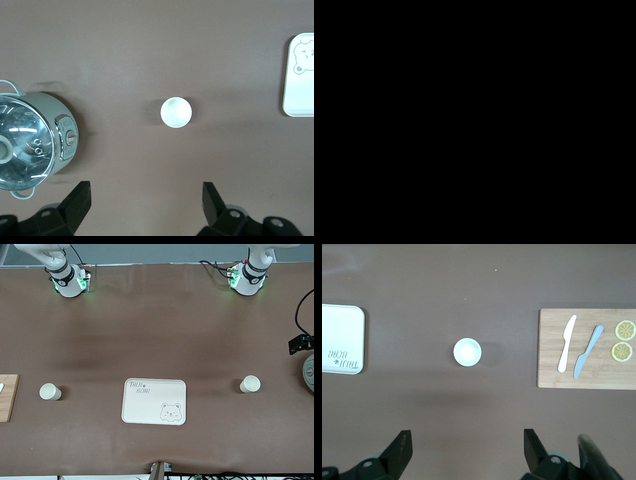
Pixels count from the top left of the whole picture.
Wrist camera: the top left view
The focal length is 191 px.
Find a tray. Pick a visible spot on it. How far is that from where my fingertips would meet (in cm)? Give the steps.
Where the fingertips would meet: pixel (146, 192), depth: about 16.4 cm
Tray: pixel (299, 83), depth: about 52.3 cm
Ahead = object depth - fingertip depth = 52.3 - 16.4 = 35.9 cm
Right of the fingertips: about 40.1 cm
Down from the fingertips: about -16.3 cm
Distance = sqrt(ahead^2 + right^2 + down^2) = sqrt(35.9^2 + 40.1^2 + (-16.3)^2) = 56.2 cm
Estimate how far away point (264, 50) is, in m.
0.516
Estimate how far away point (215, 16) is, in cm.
50.7
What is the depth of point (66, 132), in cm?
48.8
